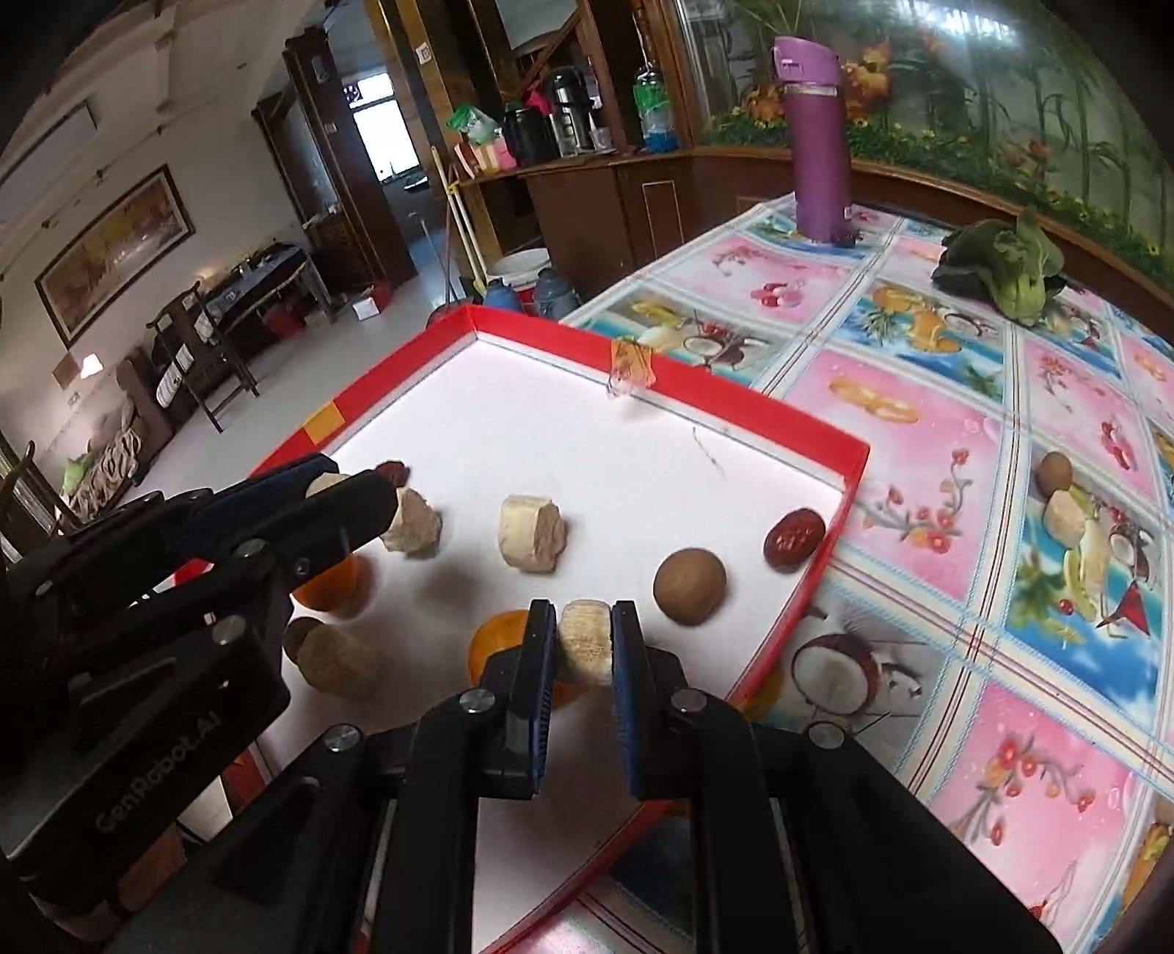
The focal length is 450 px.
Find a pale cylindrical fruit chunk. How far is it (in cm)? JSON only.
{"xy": [585, 641], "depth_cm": 11.1}
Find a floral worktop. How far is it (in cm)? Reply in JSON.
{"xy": [918, 412], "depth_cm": 18.9}
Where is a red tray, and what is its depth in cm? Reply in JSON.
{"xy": [844, 470], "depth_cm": 16.2}
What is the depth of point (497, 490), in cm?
20.4
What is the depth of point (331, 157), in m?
2.197
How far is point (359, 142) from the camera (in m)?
2.255
